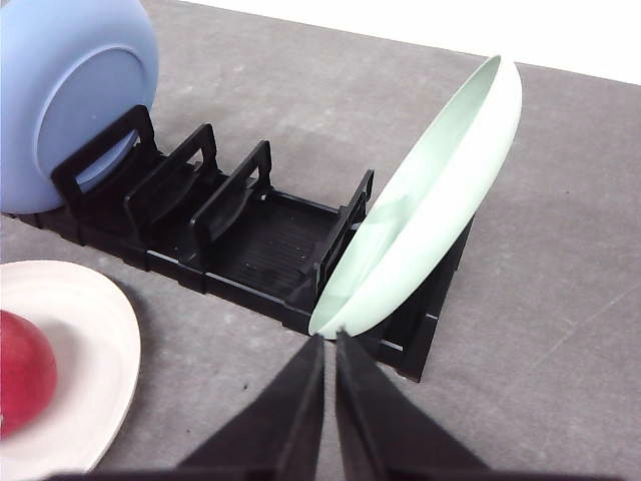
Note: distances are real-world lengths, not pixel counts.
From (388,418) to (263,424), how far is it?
22 millimetres

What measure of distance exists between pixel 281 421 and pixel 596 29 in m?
0.63

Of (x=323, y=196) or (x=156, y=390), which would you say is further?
(x=323, y=196)

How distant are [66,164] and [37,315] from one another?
0.12 metres

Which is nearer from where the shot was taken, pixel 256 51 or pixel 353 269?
pixel 353 269

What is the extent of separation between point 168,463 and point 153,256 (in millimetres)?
153

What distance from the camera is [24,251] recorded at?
390mm

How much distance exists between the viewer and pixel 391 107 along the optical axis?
20.97 inches

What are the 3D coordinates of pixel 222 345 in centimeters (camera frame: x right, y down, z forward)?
(-7.7, 7.7, 32.9)

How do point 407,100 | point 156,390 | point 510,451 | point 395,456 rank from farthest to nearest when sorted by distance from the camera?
point 407,100
point 156,390
point 510,451
point 395,456

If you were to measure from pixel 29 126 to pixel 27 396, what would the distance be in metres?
0.17

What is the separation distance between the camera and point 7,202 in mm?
333

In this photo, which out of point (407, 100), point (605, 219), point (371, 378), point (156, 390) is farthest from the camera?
point (407, 100)

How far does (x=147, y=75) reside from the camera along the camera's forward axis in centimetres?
38.8

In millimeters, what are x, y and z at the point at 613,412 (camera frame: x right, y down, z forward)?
(185, 113, 295)

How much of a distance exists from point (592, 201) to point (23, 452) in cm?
48.8

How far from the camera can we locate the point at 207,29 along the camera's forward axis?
0.67 metres

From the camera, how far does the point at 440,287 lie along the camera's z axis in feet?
0.88

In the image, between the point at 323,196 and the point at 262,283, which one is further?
the point at 323,196

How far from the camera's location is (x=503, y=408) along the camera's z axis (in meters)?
0.30

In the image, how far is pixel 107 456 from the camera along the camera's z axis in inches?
11.06

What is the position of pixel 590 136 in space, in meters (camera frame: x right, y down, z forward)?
(0.281, -0.110, 0.490)

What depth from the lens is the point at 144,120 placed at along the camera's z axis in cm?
41.0
